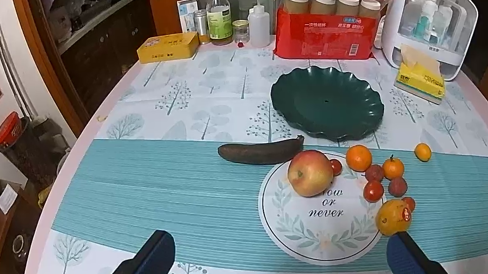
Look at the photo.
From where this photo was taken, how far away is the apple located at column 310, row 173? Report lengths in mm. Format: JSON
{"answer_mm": 352}
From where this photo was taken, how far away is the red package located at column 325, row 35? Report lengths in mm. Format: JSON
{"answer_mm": 594}
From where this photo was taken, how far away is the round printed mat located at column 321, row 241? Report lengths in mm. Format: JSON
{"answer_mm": 342}
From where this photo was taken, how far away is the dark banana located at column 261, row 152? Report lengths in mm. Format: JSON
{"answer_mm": 407}
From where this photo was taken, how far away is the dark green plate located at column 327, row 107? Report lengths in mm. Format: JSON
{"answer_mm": 516}
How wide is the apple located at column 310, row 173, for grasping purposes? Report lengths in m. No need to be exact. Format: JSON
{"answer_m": 0.07}
